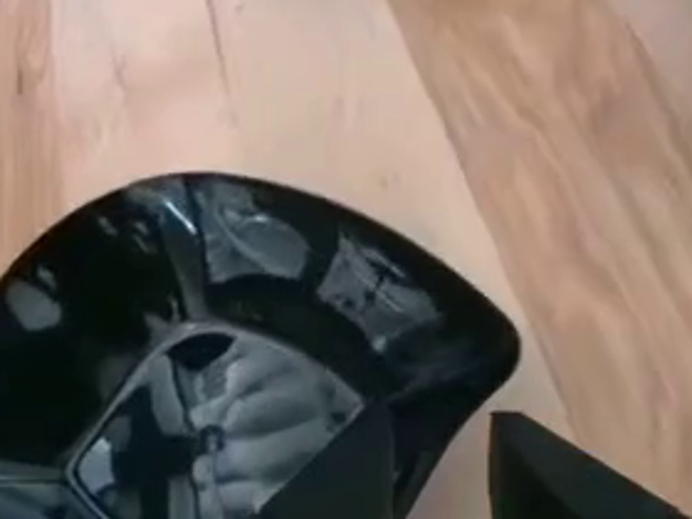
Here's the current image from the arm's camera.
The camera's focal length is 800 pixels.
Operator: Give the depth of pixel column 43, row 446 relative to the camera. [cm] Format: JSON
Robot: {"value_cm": 12.1}
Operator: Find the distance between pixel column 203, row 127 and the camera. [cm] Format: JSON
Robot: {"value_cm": 18.9}
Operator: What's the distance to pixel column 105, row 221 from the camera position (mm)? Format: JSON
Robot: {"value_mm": 128}
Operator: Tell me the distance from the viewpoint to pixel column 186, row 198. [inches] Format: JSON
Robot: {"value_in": 5.0}
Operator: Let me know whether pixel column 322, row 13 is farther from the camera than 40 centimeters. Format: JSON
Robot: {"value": false}
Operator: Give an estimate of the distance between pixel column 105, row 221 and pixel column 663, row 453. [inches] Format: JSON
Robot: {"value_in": 3.8}
